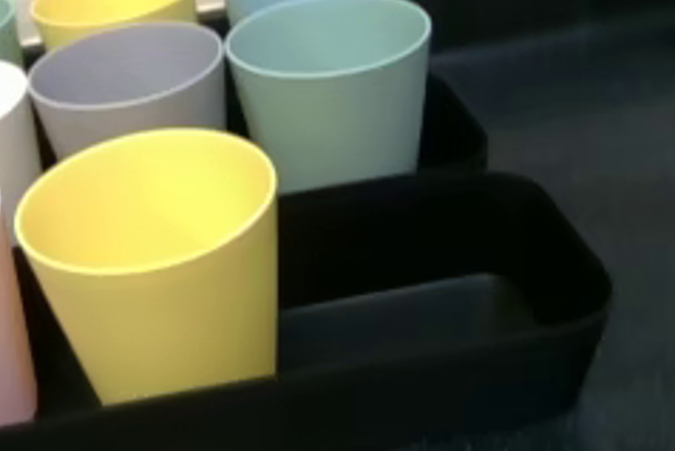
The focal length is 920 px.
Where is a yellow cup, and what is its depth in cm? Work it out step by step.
Location: (146, 216)
Edges: (133, 134), (181, 390)
Span in the image = sqrt((181 - 133)^2 + (390 - 134)^2) = 260 px
True span ≈ 8.0 cm
Distance = focal length * true span / span in the image = 920 * 8.0 / 260 = 28.3 cm
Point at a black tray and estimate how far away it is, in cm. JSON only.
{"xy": [443, 273], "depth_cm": 33.3}
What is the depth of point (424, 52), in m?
0.319
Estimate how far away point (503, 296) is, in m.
0.324
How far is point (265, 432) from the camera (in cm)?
26.7
